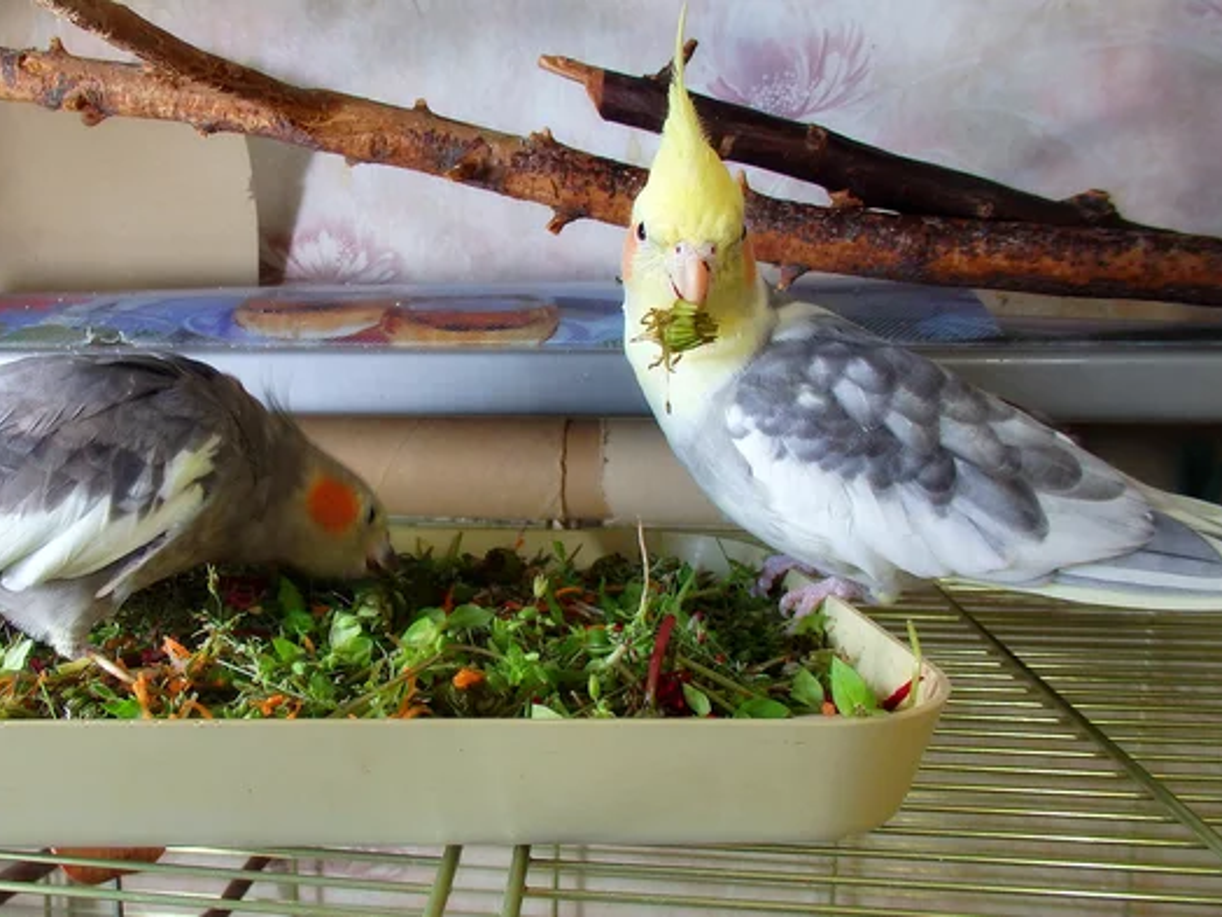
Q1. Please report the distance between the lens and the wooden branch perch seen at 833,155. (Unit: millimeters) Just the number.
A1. 376

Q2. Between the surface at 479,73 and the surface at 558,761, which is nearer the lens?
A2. surface at 558,761

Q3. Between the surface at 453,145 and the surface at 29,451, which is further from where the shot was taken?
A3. surface at 453,145

